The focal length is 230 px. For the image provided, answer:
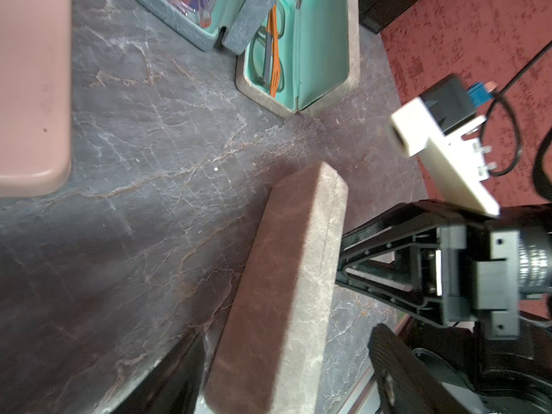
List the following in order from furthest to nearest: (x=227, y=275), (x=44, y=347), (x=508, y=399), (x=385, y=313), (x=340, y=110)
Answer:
(x=340, y=110)
(x=385, y=313)
(x=508, y=399)
(x=227, y=275)
(x=44, y=347)

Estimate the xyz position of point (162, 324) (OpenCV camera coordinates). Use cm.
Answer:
(-6.9, 6.7, 14.8)

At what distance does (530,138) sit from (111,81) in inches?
24.98

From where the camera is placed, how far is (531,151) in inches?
16.06

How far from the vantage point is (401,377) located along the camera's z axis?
7.0cm

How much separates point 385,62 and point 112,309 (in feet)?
1.948

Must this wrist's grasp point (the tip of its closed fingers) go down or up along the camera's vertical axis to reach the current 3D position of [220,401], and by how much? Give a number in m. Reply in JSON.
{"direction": "down", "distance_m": 0.053}

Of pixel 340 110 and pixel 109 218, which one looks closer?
pixel 109 218

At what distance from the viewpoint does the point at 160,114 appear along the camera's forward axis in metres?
0.173

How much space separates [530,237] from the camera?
136mm

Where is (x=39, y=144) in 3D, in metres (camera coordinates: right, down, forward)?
(-0.103, -0.026, 0.107)

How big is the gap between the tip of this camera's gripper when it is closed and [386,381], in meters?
0.038

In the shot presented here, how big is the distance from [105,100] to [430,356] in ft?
1.299

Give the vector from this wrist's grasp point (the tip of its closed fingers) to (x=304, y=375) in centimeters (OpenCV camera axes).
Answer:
(0.9, 3.2, 2.4)

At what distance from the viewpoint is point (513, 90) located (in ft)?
1.345

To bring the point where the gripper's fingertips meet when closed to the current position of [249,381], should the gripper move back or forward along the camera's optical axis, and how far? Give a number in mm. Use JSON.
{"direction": "forward", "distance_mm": 27}

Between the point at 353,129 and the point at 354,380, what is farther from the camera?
the point at 353,129

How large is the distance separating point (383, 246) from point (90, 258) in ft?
0.583

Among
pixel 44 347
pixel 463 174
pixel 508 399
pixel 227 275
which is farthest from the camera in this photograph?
pixel 508 399

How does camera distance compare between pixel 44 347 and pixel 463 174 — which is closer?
pixel 44 347

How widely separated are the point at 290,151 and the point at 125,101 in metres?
0.147

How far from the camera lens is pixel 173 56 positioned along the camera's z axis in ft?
0.617

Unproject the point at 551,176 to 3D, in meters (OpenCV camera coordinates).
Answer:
(0.502, -0.052, 0.394)

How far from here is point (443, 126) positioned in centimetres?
14.4

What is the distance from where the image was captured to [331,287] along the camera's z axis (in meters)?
0.144

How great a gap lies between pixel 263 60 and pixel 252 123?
0.058 metres

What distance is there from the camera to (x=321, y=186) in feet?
0.525
